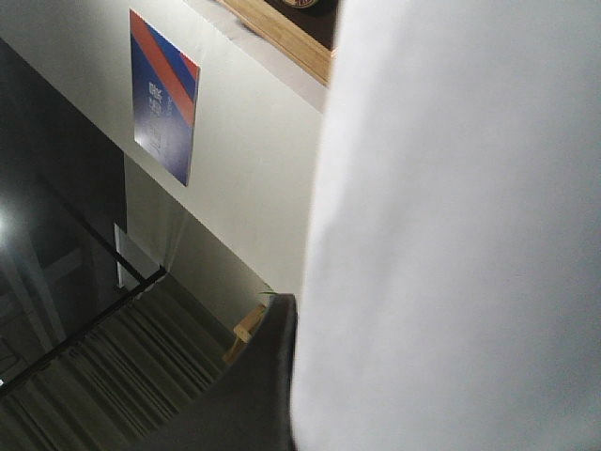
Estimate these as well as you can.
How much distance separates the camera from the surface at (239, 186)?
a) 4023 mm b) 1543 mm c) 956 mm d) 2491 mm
b

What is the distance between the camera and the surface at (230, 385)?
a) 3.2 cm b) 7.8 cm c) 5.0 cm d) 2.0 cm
b

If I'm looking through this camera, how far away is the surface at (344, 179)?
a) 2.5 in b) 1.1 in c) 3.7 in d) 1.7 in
a

